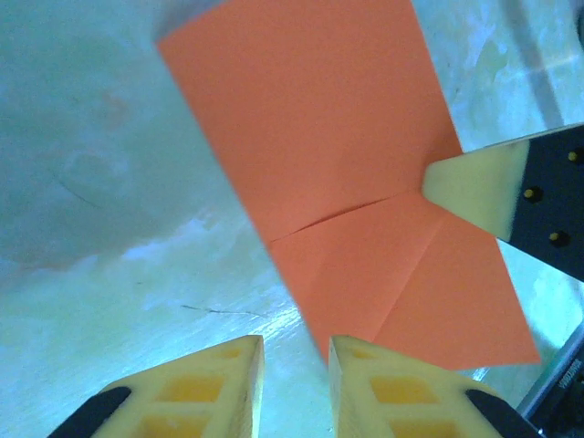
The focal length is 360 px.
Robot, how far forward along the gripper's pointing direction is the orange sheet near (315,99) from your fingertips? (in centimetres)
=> Estimated 8.9 cm.
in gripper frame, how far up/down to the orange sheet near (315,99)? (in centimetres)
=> It's 4.2 cm up in the gripper's frame.
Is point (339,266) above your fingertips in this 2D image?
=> Yes.
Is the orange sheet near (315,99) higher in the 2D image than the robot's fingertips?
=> Yes.
